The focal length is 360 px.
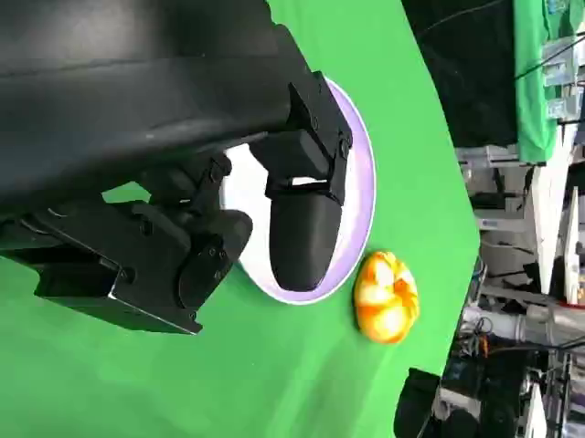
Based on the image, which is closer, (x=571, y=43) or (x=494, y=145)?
(x=571, y=43)

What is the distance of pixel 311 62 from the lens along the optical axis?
0.341 m

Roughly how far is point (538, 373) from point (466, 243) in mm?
2711

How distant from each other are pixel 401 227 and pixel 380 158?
0.107m

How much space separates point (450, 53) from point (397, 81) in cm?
48.4

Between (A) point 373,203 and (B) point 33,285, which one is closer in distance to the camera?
(B) point 33,285

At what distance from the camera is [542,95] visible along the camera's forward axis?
83.7 centimetres

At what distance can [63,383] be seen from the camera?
194 millimetres

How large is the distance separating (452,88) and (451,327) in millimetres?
601

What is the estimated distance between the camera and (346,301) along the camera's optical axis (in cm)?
39.9

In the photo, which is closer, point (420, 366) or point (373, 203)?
point (373, 203)

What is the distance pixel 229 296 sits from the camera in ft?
0.911

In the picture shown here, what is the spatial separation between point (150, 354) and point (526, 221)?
1314 millimetres

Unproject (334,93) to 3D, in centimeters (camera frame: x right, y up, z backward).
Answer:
(3.3, 11.6, -32.6)

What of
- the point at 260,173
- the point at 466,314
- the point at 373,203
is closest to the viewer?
the point at 260,173

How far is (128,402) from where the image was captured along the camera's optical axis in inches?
8.66

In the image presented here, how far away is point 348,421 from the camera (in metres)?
0.409

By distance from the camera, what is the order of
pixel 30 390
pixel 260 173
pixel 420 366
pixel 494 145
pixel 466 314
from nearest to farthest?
pixel 30 390
pixel 260 173
pixel 420 366
pixel 494 145
pixel 466 314

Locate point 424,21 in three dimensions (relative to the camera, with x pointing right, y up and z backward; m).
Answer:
(0.289, 0.455, -0.811)

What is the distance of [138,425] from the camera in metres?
0.225

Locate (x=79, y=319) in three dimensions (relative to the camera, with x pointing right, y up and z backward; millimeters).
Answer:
(-121, -56, -199)

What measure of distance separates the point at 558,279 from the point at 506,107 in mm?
2121

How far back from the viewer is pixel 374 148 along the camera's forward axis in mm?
435
